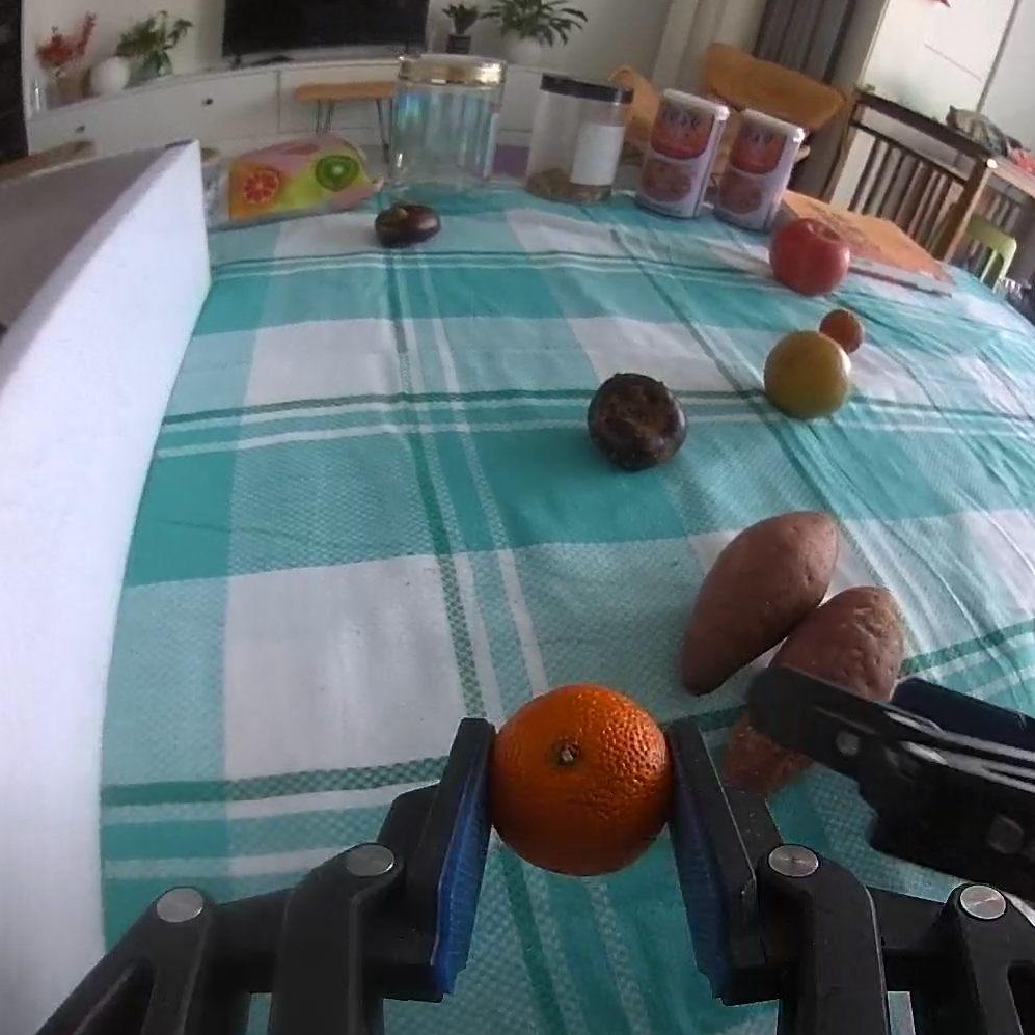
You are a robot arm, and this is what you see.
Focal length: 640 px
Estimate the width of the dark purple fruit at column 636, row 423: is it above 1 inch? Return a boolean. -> true
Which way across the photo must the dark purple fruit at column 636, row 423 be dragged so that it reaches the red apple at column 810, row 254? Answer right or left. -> right
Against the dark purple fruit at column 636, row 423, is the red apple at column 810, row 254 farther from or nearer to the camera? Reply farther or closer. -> farther
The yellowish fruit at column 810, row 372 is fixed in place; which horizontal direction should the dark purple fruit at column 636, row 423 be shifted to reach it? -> right
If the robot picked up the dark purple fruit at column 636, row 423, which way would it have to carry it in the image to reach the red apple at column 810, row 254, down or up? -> up
